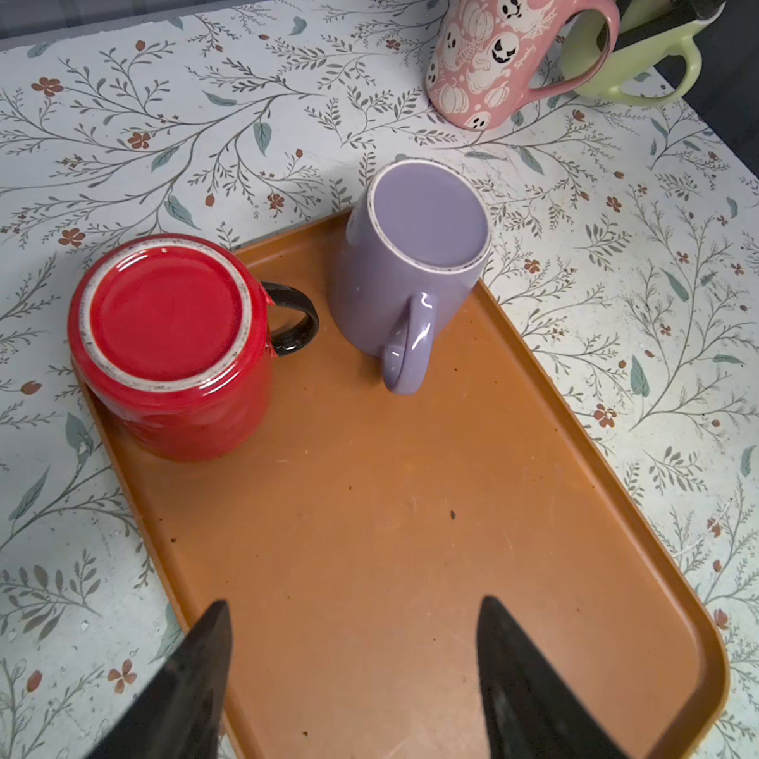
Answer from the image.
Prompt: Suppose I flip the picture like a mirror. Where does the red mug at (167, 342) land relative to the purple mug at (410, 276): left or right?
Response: right

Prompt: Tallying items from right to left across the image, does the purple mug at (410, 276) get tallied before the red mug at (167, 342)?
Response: yes

